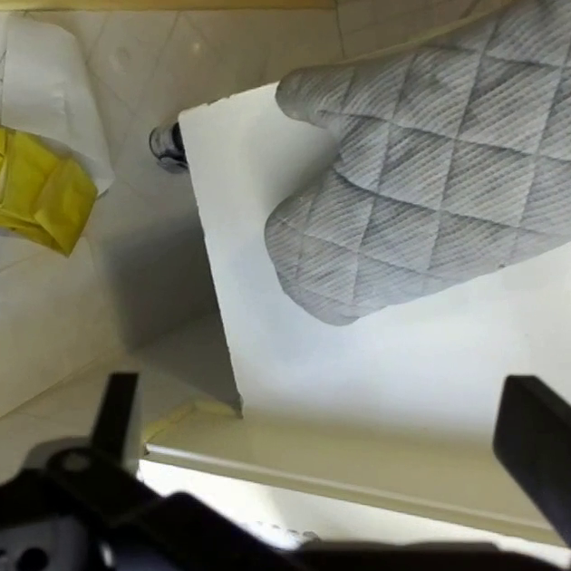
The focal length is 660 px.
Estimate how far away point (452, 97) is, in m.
0.410
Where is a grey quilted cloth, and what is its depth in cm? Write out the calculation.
Position in the image: (511, 148)
Edge pixels: (430, 41), (510, 264)
Apparent size = √((510 − 430)² + (264 − 41)²) = 237 px
Actual size ≈ 15.2 cm
Depth = focal length × actual size ÷ apparent size = 660 × 15.2 ÷ 237 = 42.3 cm
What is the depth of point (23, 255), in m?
0.907
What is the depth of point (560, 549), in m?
0.419
